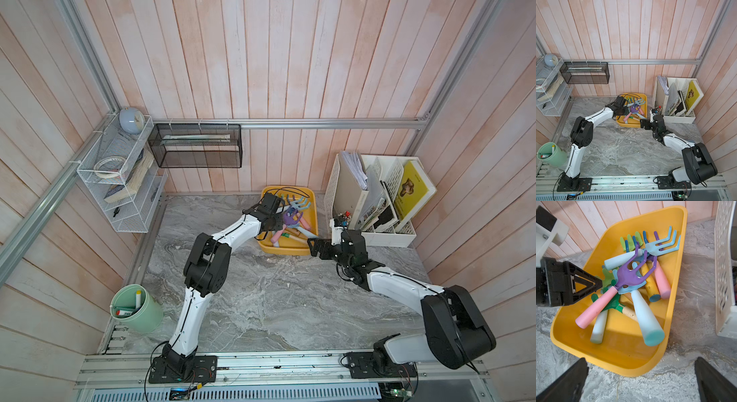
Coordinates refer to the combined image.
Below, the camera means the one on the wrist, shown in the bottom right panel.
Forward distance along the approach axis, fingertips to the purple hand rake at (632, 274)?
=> 0.182 m
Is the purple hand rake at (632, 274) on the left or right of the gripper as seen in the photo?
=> left
